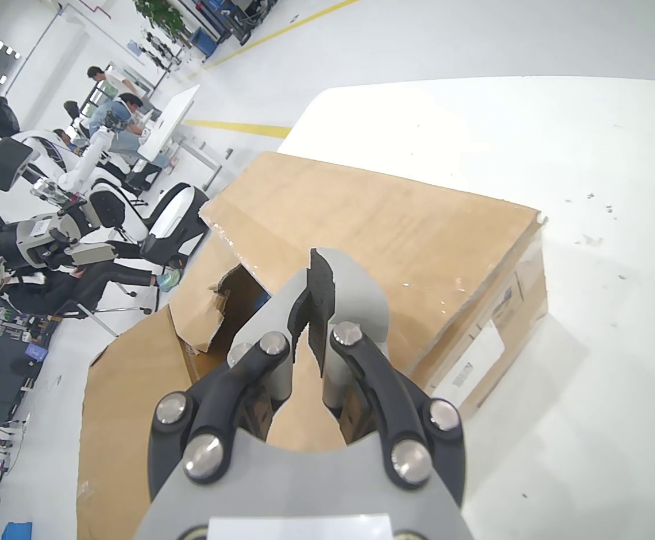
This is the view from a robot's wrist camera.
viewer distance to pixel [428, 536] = 47 mm
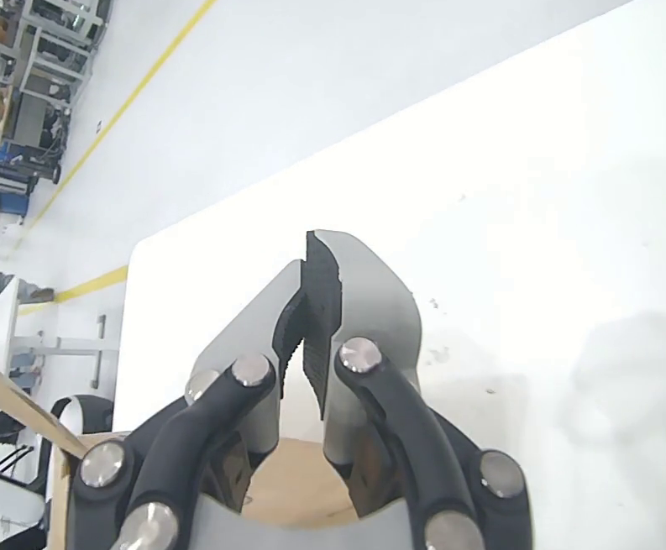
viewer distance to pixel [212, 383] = 81 mm
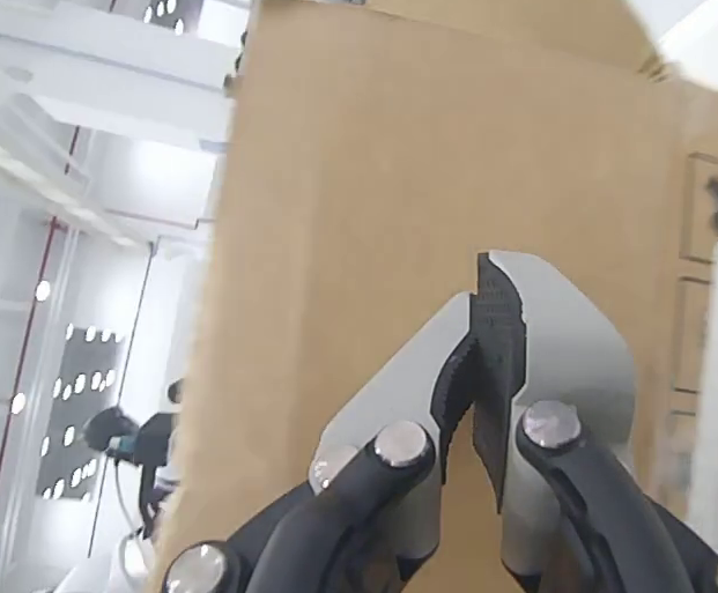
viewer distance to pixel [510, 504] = 87 mm
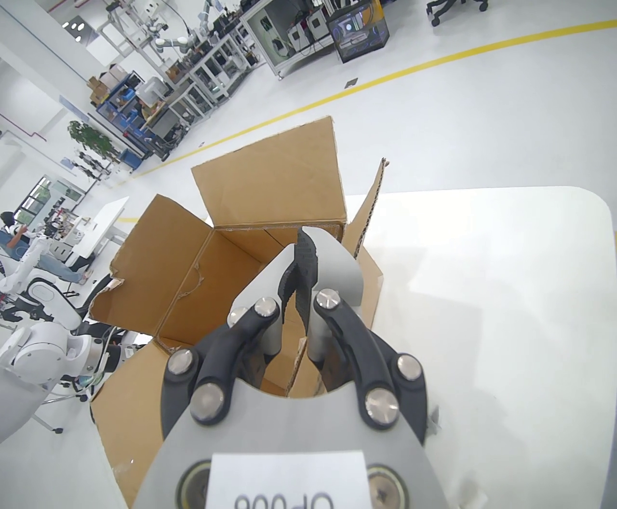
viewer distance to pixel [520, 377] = 232 mm
